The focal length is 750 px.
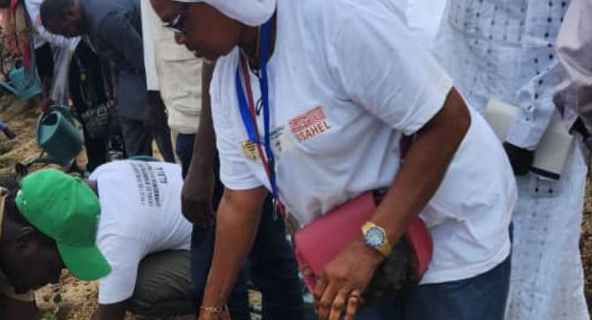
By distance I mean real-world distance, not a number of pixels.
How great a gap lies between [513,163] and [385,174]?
2.72ft

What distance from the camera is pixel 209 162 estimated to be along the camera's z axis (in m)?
2.33

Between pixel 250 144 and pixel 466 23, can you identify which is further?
pixel 466 23

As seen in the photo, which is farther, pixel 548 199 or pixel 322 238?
pixel 548 199

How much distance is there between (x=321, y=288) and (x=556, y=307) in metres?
1.15

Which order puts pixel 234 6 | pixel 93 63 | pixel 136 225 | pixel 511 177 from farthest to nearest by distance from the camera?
pixel 93 63 → pixel 136 225 → pixel 511 177 → pixel 234 6

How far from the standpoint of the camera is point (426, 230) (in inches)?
63.8

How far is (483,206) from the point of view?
1653 mm

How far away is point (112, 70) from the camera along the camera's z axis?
4394 millimetres

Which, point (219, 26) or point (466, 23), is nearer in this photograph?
point (219, 26)

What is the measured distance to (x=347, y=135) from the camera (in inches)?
60.3

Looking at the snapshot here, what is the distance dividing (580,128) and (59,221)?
1317mm

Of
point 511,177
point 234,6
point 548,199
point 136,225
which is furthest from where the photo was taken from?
point 136,225

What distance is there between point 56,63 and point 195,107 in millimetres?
3312

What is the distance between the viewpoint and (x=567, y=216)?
7.75 ft

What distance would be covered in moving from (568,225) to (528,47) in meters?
0.55

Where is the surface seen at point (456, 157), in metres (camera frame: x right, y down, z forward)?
(0.34, -0.01, 1.64)

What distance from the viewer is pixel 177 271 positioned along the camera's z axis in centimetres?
306

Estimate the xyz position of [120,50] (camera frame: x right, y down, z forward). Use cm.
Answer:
(-90, -56, 376)

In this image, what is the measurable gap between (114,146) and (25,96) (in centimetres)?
162

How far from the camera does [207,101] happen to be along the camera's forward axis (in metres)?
2.30

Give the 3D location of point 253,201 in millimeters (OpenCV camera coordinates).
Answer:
(-106, 102, 1834)

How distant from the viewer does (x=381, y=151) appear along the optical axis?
62.8 inches
